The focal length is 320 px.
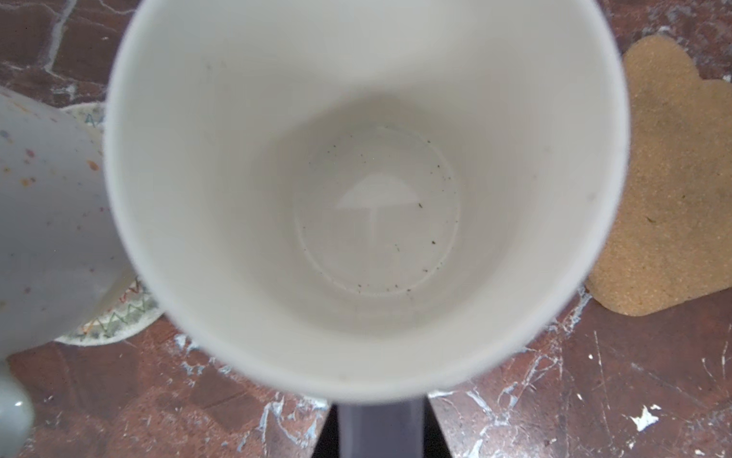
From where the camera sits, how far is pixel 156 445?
16.3cm

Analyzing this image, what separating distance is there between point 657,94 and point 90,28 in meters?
0.288

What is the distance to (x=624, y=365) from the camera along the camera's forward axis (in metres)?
0.154

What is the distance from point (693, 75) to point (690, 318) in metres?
0.113

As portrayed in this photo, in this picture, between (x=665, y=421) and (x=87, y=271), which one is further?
(x=665, y=421)

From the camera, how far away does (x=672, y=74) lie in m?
0.150

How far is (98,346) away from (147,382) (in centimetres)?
2.9

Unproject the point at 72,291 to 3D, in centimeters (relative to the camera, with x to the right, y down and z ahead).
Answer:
(-9.8, 1.9, 11.4)

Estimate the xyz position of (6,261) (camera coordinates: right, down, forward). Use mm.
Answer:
(-94, 8, 91)

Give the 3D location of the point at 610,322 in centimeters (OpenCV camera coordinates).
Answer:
(12.1, 4.3, 15.5)

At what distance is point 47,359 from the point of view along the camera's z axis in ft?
0.547

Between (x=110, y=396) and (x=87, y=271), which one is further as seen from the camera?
(x=110, y=396)

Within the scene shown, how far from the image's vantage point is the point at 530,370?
0.512 feet

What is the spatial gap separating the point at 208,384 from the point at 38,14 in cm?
19.6

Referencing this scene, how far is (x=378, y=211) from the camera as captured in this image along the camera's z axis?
0.420 ft

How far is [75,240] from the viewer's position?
110mm

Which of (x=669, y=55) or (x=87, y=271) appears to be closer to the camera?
(x=87, y=271)

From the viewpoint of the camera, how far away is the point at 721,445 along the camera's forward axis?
0.496 ft

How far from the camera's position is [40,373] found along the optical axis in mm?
167

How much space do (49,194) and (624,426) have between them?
0.807 ft

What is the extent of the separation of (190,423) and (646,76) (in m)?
0.273
